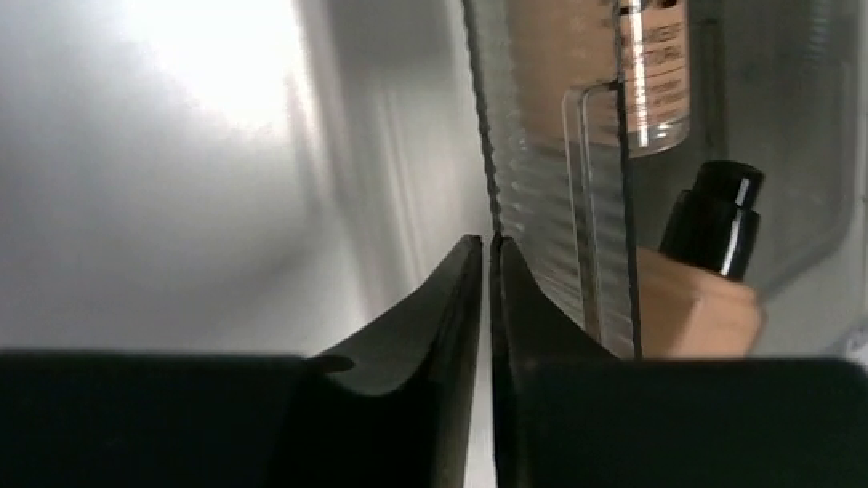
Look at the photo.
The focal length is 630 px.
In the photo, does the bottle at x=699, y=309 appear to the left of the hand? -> No
